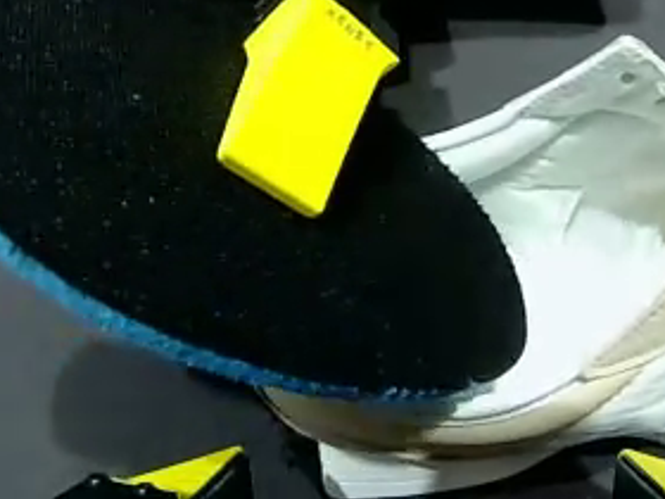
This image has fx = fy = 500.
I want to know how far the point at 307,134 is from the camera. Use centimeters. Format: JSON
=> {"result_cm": 8.4}
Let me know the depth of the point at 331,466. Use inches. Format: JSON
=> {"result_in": 6.3}
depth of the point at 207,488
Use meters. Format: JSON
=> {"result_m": 0.083}
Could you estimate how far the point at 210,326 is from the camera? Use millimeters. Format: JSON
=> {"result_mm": 60}
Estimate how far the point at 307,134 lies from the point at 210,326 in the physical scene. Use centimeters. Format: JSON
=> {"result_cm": 3.9}
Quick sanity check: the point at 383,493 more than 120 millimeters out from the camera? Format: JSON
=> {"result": true}
